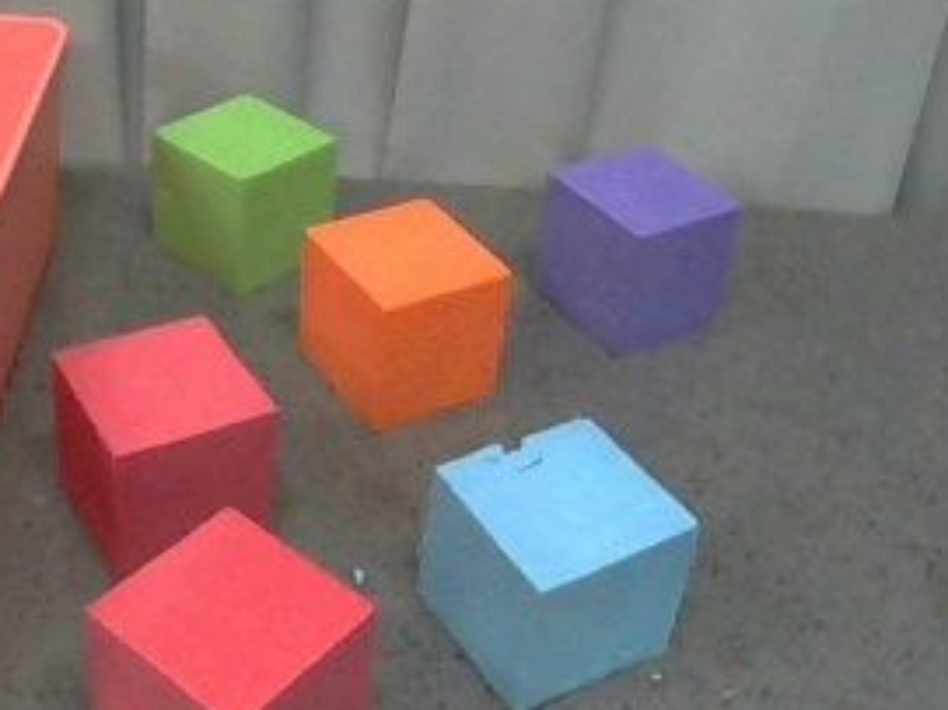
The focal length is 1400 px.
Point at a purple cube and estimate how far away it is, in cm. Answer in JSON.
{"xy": [634, 232], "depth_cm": 57.5}
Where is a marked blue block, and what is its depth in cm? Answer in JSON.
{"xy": [557, 547], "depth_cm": 42.1}
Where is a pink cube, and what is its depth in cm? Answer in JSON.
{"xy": [232, 652], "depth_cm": 37.9}
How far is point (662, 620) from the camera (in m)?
0.45
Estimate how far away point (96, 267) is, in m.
0.65
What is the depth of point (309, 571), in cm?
40.6
